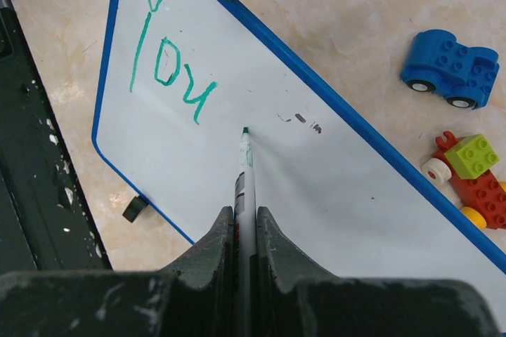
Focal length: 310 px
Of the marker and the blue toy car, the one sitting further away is the blue toy car.
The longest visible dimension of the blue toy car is 9.5 centimeters.
